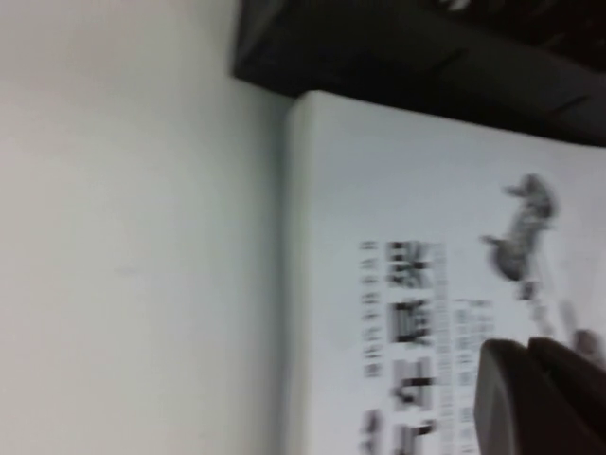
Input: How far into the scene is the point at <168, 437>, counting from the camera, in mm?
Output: Depth: 268 mm.
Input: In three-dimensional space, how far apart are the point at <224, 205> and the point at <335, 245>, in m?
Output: Around 0.070 m.
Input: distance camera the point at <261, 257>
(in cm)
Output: Depth: 31.2 cm.
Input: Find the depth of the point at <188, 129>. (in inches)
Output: It's about 12.2 in away.
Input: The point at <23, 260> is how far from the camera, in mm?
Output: Its depth is about 259 mm.
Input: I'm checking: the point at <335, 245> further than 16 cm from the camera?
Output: Yes.
